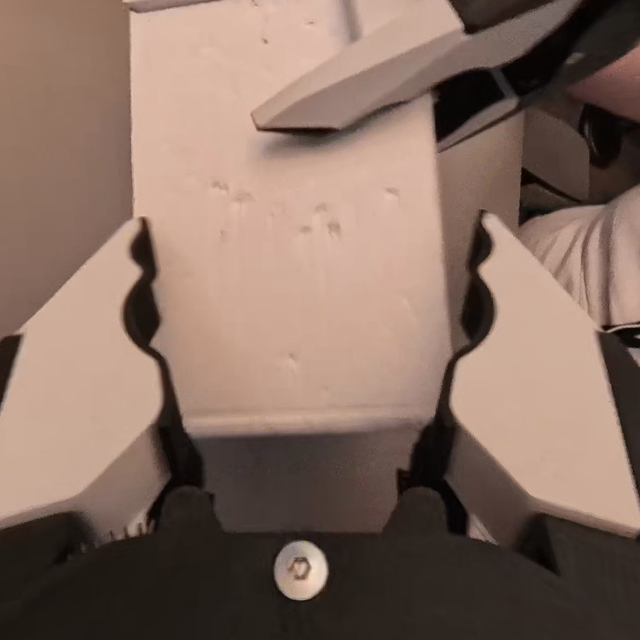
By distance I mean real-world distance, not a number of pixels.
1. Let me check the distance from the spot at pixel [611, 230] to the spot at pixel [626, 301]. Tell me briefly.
Somewhere around 7.6 cm.
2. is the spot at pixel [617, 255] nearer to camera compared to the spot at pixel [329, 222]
no
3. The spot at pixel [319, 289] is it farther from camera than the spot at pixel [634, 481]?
yes
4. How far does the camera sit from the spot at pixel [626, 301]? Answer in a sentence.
It's about 40.8 cm away.
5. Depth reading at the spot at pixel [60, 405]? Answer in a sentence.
It's 7.6 cm away.
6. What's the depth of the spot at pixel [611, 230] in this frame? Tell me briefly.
43.5 cm or so.
